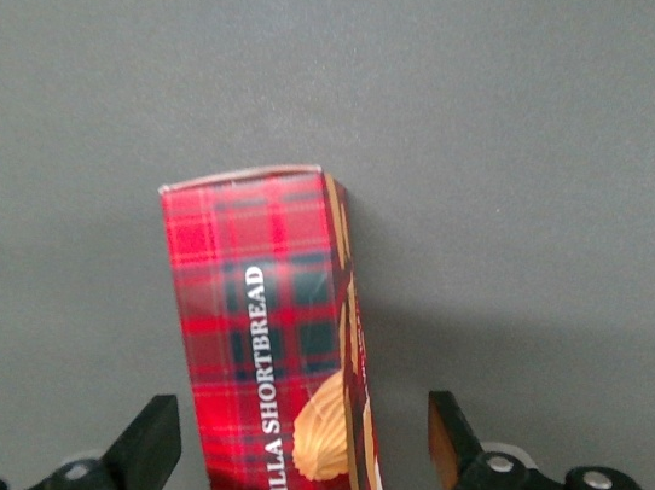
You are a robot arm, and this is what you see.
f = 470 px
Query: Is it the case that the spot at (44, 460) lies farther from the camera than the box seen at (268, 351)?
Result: yep
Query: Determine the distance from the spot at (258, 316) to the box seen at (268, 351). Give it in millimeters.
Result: 9 millimeters
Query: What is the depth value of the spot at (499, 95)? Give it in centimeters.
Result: 20.5 centimeters
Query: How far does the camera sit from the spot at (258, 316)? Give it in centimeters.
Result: 11.4 centimeters
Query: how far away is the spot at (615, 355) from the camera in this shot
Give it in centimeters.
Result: 20.9 centimeters
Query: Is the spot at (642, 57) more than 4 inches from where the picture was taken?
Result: yep
